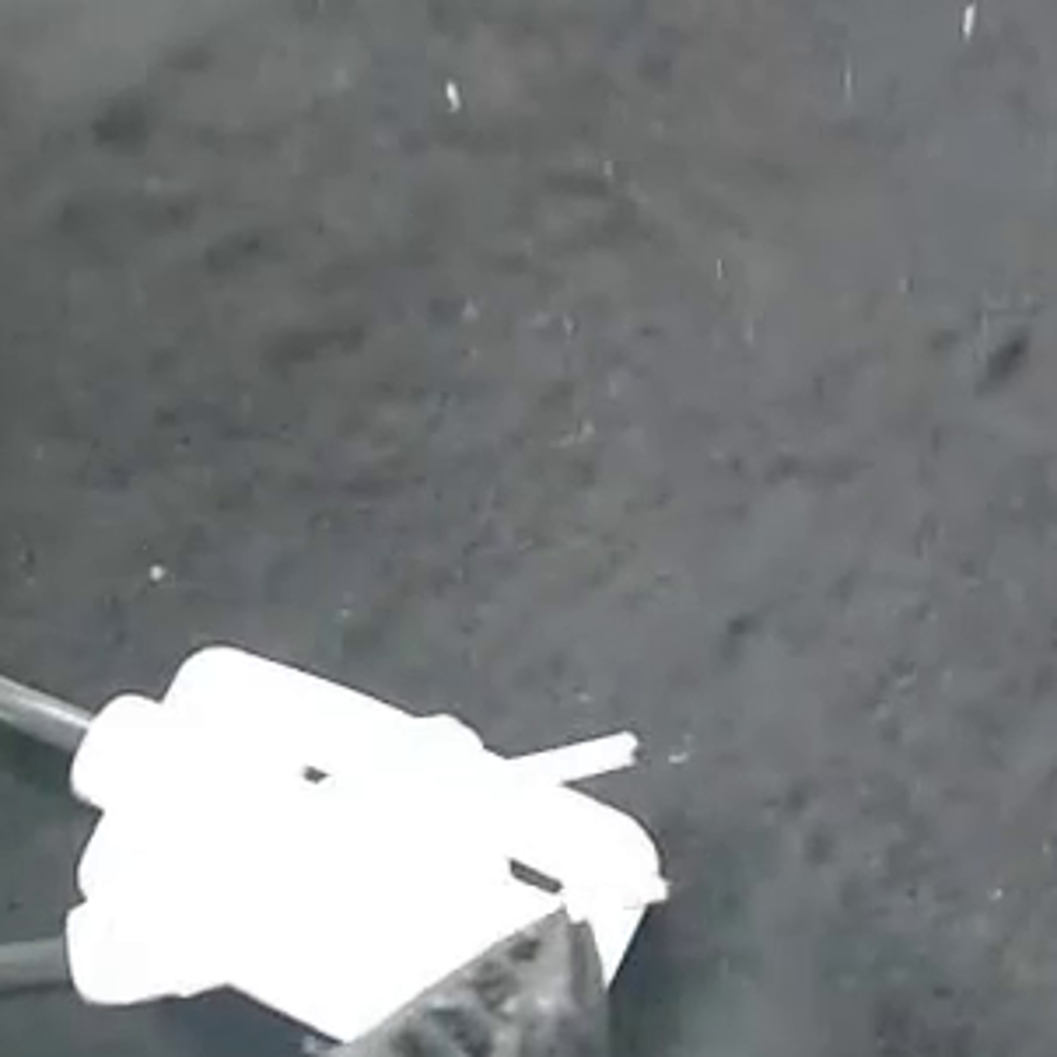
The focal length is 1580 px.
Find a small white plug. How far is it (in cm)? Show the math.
Pixel: (344, 862)
Endpoints: (100, 816), (664, 898)
Size in pixels = √((664 − 100)² + (898 − 816)²) = 570 px
Actual size ≈ 5.6 cm
Depth = focal length × actual size ÷ size in pixels = 1580 × 5.6 ÷ 570 = 15.5 cm
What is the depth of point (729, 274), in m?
0.18
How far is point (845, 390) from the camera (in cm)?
17.8
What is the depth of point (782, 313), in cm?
17.9
